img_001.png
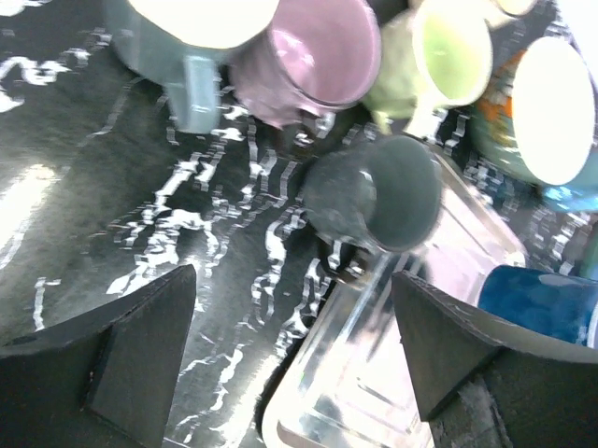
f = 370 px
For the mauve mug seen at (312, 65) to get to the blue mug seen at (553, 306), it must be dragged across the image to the right.
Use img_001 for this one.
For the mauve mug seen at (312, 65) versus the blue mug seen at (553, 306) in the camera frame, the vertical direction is up.
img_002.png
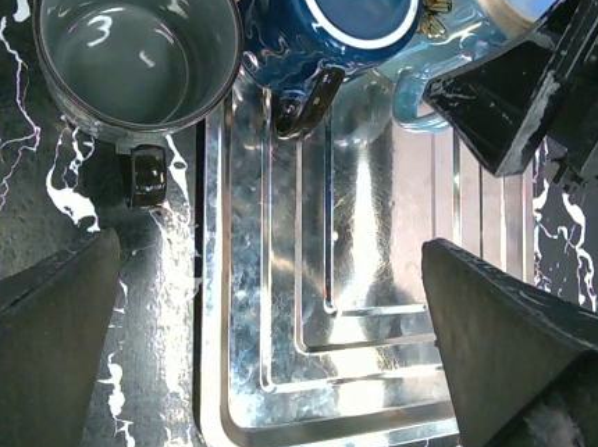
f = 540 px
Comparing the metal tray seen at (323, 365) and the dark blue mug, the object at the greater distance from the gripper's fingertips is the metal tray.
